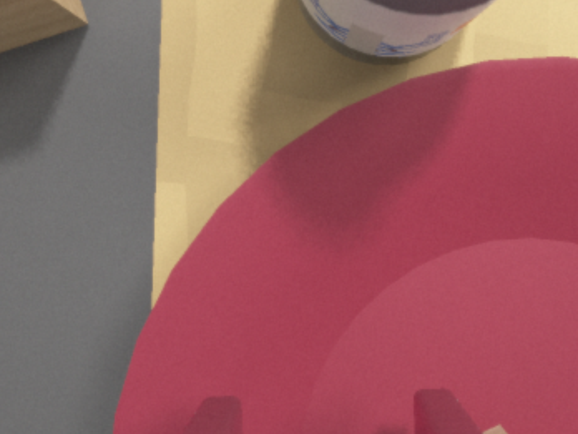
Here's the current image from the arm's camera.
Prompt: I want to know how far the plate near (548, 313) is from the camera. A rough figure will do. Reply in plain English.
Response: Maybe 188 mm.

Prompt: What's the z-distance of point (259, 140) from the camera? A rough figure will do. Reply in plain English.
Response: Its depth is about 190 mm.

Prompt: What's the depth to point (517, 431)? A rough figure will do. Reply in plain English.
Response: About 191 mm.

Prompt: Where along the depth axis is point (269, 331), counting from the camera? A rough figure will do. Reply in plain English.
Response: 183 mm or so.

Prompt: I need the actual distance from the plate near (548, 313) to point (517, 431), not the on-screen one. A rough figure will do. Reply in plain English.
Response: Around 32 mm.

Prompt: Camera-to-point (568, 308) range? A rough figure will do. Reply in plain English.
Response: It's about 188 mm away.

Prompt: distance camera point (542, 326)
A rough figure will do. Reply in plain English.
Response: I'd say 189 mm.

